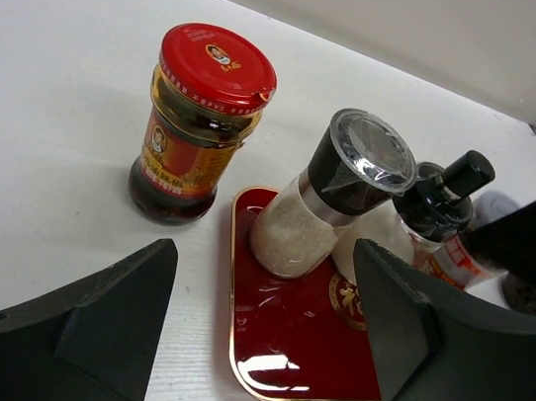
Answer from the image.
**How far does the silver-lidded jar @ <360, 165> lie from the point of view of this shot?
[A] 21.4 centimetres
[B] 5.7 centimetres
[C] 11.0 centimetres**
[A]

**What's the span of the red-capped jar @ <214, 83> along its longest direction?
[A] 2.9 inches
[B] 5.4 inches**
[B]

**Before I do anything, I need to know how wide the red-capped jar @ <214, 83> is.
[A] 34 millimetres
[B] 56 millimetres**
[B]

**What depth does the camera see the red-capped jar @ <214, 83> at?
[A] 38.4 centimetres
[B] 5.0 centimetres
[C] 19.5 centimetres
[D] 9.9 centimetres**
[C]

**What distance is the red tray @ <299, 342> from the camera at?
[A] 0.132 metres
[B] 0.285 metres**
[B]

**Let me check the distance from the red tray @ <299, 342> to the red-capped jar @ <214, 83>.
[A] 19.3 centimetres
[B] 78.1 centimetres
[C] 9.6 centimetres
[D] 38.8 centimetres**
[A]

